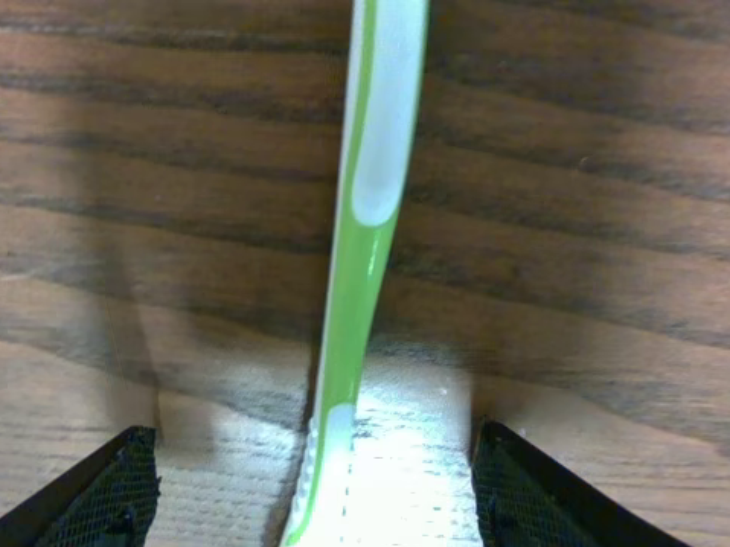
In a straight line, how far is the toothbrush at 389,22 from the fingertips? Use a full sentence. The Euclidean distance from the gripper fingertips to the toothbrush at 389,22 is 7.5 cm.
